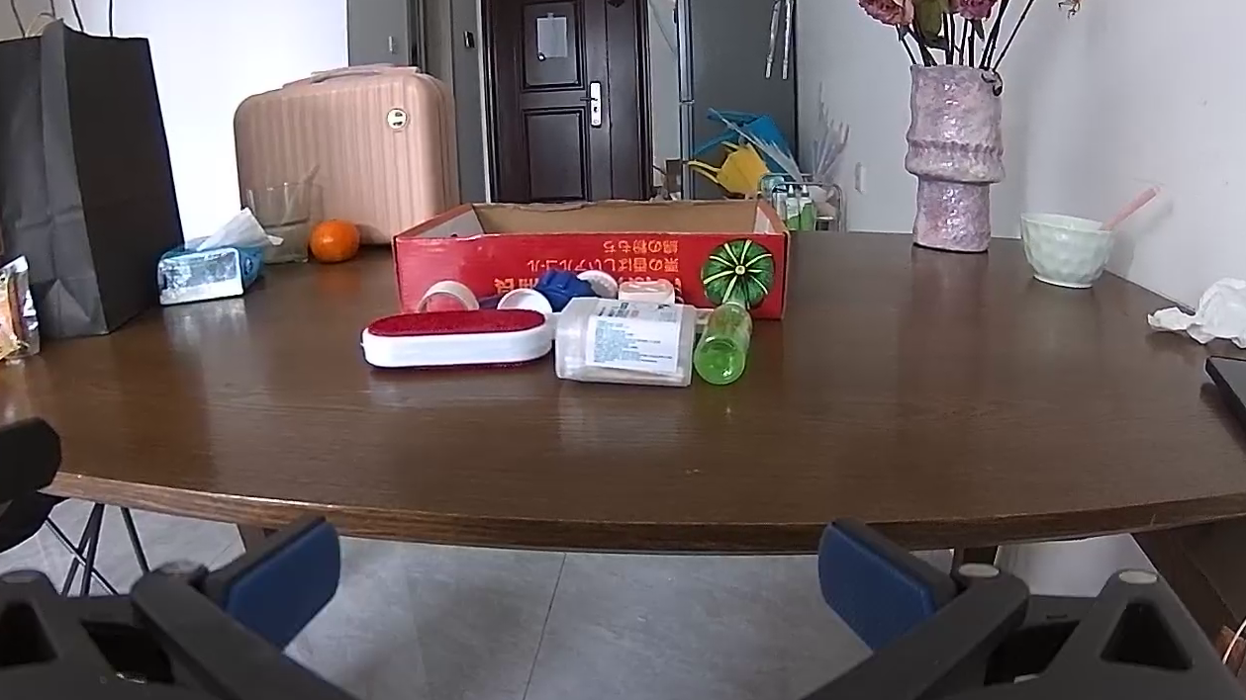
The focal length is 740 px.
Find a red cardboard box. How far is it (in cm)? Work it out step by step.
Pixel: (494, 249)
Edges: (395, 259), (787, 259)
Apparent span = 787 − 395 = 392 px
Actual span ≈ 32.0 cm
Distance = focal length × actual span ÷ apparent span = 740 × 32.0 ÷ 392 = 60.4 cm
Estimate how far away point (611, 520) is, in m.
0.30
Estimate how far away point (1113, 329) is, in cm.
51.8
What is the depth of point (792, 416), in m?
0.40
